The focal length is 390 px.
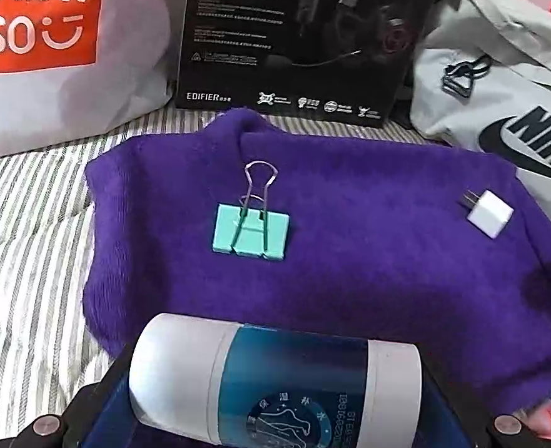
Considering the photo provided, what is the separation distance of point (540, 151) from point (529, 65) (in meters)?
0.090

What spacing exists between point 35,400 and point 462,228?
31.3 centimetres

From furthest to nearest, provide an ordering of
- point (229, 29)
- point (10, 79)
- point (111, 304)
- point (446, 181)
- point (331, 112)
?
point (331, 112) → point (446, 181) → point (229, 29) → point (10, 79) → point (111, 304)

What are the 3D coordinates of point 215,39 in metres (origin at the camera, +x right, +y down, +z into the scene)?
(-0.049, -0.152, 0.288)

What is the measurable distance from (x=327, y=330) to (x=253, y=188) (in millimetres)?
109

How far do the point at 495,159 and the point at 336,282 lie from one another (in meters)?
0.216

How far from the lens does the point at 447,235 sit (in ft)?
0.904

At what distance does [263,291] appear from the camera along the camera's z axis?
209 millimetres

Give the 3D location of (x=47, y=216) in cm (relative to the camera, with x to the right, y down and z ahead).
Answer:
(-15.1, -0.7, 22.2)

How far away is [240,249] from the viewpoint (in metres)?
0.220

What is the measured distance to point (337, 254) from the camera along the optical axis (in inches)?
9.43

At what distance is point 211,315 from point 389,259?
4.84 inches

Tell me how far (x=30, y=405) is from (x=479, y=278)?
0.291 meters

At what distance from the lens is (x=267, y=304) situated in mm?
204

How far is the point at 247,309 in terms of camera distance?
20.0 centimetres

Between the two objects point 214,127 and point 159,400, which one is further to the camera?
point 214,127

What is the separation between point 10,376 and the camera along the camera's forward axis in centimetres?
14.8

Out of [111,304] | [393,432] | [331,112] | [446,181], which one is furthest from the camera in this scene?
[331,112]

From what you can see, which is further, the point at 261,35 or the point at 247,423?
the point at 261,35

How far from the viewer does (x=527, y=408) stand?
184mm

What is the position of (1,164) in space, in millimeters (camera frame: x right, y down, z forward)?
(-216, -50, 245)

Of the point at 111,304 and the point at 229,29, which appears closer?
the point at 111,304

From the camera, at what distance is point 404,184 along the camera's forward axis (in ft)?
0.981
